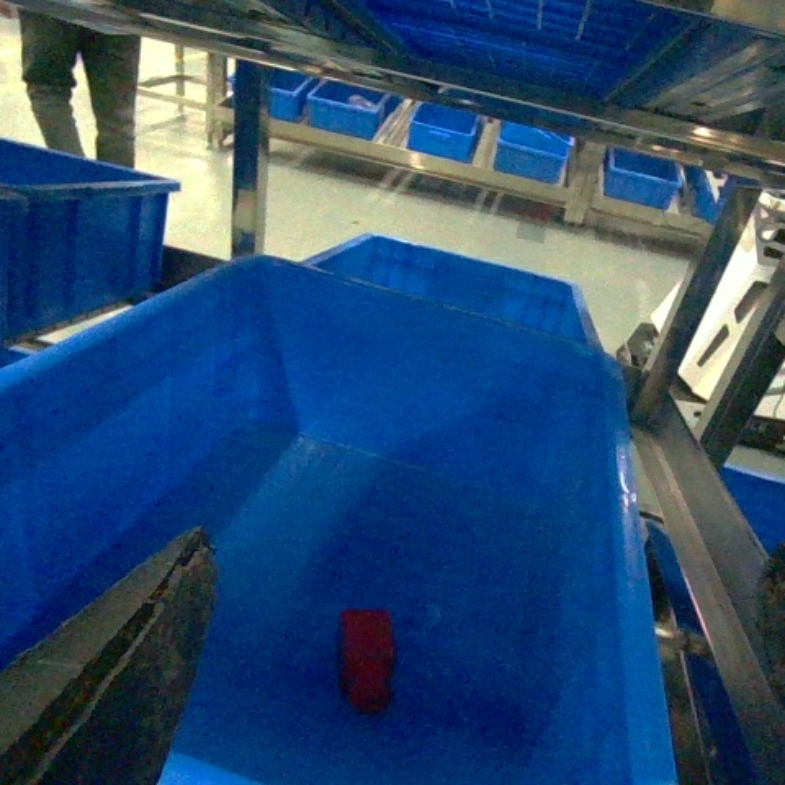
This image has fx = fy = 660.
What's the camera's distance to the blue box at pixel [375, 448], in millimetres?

626 mm.

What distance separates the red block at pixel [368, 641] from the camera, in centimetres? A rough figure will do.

40 cm.

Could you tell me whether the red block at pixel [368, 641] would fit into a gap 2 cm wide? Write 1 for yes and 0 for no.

0

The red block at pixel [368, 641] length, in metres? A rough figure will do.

0.06 m.

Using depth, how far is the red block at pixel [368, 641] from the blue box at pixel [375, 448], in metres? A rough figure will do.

0.25 m.

